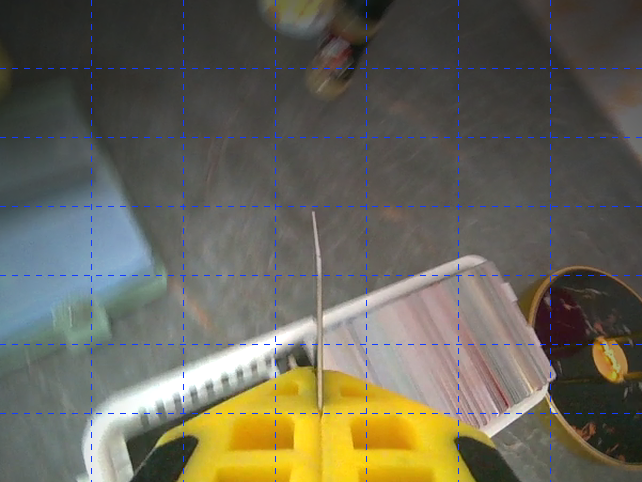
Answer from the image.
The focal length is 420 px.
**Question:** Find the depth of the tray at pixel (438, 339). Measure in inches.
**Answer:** 9.8 inches

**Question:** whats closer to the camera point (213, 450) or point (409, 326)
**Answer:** Point (213, 450)

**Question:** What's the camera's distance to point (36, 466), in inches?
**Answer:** 8.6 inches

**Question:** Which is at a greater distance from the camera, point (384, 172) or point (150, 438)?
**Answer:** Point (384, 172)

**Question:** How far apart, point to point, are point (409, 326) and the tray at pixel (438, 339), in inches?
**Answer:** 0.8 inches

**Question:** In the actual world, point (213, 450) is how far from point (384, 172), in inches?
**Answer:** 12.4 inches

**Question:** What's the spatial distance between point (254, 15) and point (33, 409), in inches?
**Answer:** 13.7 inches

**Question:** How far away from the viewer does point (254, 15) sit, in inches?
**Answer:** 14.9 inches

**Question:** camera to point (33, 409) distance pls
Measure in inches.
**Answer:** 8.9 inches

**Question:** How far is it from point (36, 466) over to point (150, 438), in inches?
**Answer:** 2.3 inches

